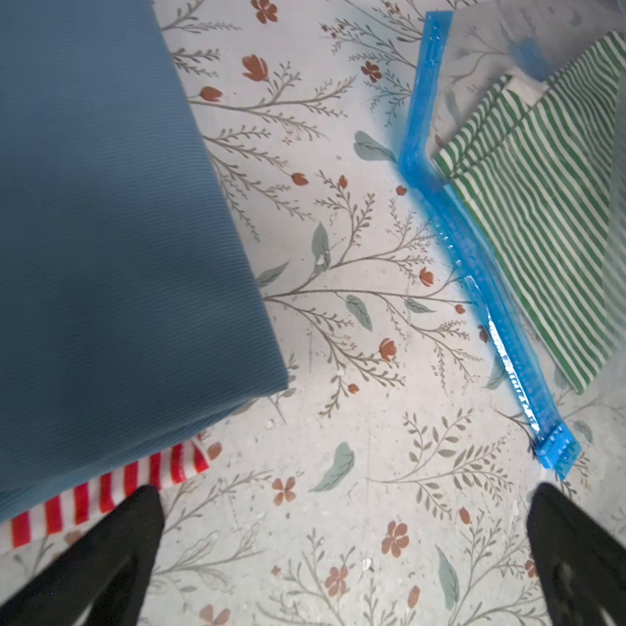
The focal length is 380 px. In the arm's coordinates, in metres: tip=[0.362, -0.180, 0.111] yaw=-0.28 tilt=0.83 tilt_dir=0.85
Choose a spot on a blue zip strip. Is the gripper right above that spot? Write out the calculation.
Blue zip strip: pixel (556, 446)
Where the gripper would land: (259, 455)
Gap right in the picture ≈ 0.200 m
Gap up in the picture ≈ -0.006 m (measured in the arm's xy plane; from this camera angle, the point appears above the landing spot)
Picture right, in the arm's axes = (cos(yaw), sin(yaw)) = (cos(-0.28), sin(-0.28)) = (0.961, -0.276)
Picture up, in the arm's axes = (-sin(yaw), cos(yaw)) = (0.276, 0.961)
Move = gap right * picture right + gap up * picture up = 0.200 * (0.961, -0.276) + (-0.006) * (0.276, 0.961) = (0.191, -0.061) m
Target = tip + move = (0.362, -0.180) + (0.191, -0.061) = (0.553, -0.241) m
Distance to move = sqrt(0.191^2 + (-0.061)^2) = 0.201 m
Lined up (within 0.02 m)? 0.201 >= 0.02, so no
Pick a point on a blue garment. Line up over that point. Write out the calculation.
Blue garment: pixel (41, 328)
Where the gripper would land: (259, 455)
Gap right in the picture ≈ -0.081 m
Gap up in the picture ≈ 0.045 m
Picture right, in the arm's axes = (cos(yaw), sin(yaw)) = (cos(-0.28), sin(-0.28)) = (0.961, -0.276)
Picture up, in the arm's axes = (-sin(yaw), cos(yaw)) = (0.276, 0.961)
Move = gap right * picture right + gap up * picture up = -0.081 * (0.961, -0.276) + 0.045 * (0.276, 0.961) = (-0.065, 0.066) m
Target = tip + move = (0.362, -0.180) + (-0.065, 0.066) = (0.297, -0.114) m
Distance to move = sqrt((-0.065)^2 + 0.066^2) = 0.093 m
Lined up before the move (within 0.02 m)? 0.093 >= 0.02, so no
